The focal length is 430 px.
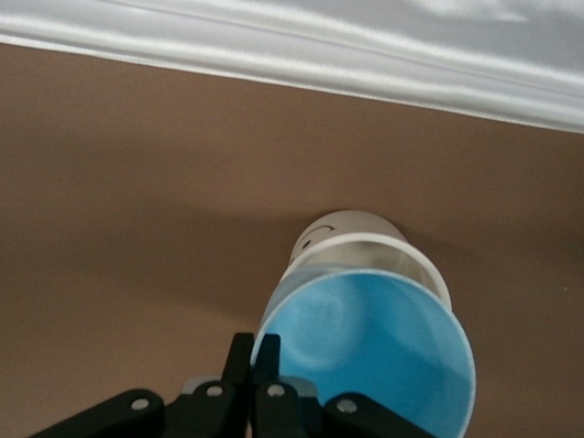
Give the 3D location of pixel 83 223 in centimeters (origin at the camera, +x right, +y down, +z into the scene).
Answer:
(-15.7, 0.4, 31.6)

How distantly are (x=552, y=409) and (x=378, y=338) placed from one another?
202 millimetres

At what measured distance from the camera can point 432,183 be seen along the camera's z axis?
0.29 metres

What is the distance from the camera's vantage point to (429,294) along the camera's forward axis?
15.4 centimetres

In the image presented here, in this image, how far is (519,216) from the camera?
0.29m

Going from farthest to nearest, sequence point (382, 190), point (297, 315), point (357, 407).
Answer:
point (382, 190) > point (297, 315) > point (357, 407)

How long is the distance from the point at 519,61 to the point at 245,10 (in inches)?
6.85

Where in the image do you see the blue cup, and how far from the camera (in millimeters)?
[378,353], 209 millimeters

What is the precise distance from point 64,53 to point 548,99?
0.32 meters

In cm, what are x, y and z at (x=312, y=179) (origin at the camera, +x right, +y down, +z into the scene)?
(1.4, -2.7, 29.6)

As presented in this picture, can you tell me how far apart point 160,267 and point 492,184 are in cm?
24.3

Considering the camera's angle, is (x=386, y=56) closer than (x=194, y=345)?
Yes

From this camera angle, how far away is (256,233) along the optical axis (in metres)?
0.31

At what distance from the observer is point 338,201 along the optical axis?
0.30 meters

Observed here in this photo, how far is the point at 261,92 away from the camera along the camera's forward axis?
28.6 centimetres

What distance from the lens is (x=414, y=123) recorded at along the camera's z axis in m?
0.28

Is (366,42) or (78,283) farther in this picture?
(78,283)

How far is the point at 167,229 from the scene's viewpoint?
1.023 ft
